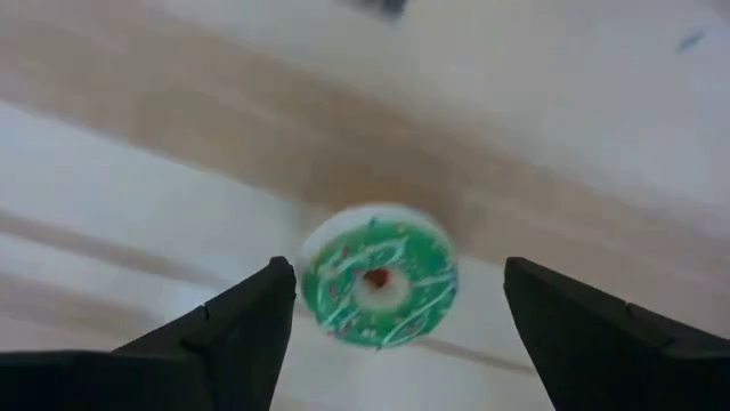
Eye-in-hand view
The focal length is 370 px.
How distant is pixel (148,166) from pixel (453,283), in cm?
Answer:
approx. 9.5 cm
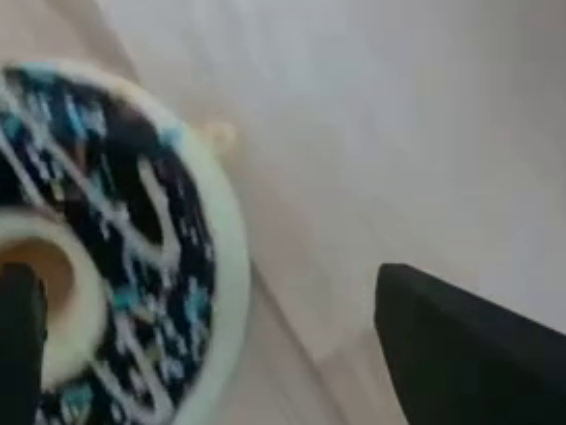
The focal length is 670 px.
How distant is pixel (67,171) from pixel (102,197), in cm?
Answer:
approx. 0.8 cm
